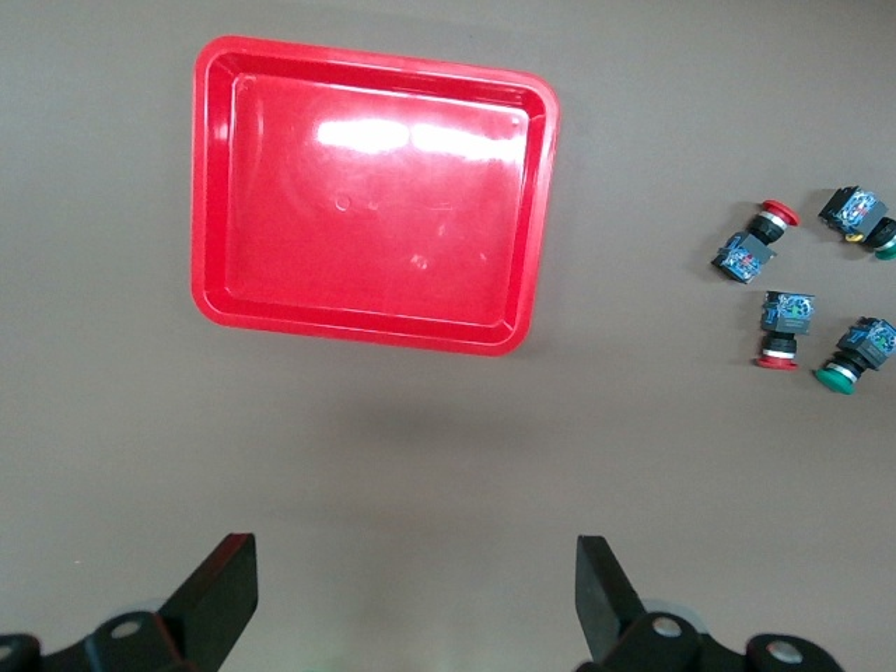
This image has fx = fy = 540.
Tell me how wide the red tray @ x=371, y=185 is. Tell me briefly. Just about 33.0 cm.
Find the distance between the red tray @ x=371, y=185 and the camera. Tell me briefly. Depth: 53.0 cm.
